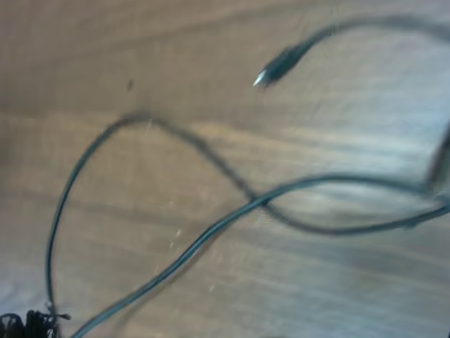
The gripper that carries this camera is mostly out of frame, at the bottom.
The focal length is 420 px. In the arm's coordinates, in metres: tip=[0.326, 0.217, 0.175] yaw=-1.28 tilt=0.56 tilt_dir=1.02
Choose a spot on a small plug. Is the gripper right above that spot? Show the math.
Small plug: at (286, 61)
Spot straight below the gripper: (358, 234)
Error right in the image ≈ -0.048 m
Error up in the image ≈ 0.115 m
Image right, in the arm's axes = (cos(yaw), sin(yaw)) = (cos(-1.28), sin(-1.28)) = (0.287, -0.958)
Image up, in the arm's axes = (-sin(yaw), cos(yaw)) = (0.958, 0.287)
Move = error right × image right + error up × image up = -0.048 × (0.287, -0.958) + 0.115 × (0.958, 0.287) = (0.096, 0.079) m
Target = tip + move = (0.326, 0.217) + (0.096, 0.079) = (0.422, 0.296) m
Length of the move = √(0.096² + 0.079²) = 0.124 m
Lined up (within 0.02 m)? 0.124 ≥ 0.02, so no
